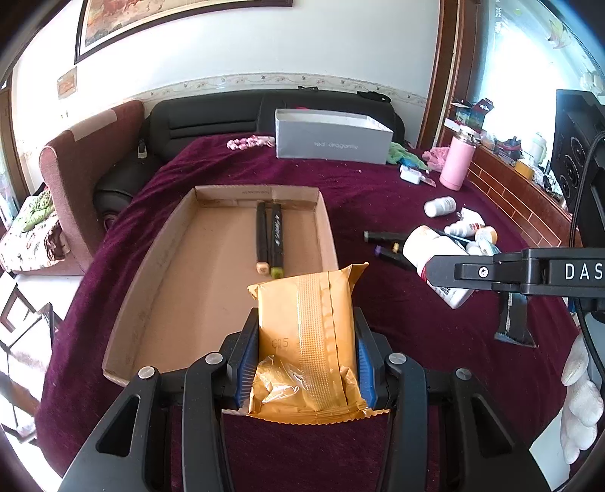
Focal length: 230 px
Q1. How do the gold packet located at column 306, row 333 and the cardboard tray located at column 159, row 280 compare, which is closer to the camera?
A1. I'd say the gold packet.

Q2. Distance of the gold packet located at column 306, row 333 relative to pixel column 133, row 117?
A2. Somewhere around 178.1 centimeters.

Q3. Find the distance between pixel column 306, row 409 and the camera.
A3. Around 8.3 centimeters.

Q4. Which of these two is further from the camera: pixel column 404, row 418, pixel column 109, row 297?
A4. Pixel column 109, row 297 is farther.

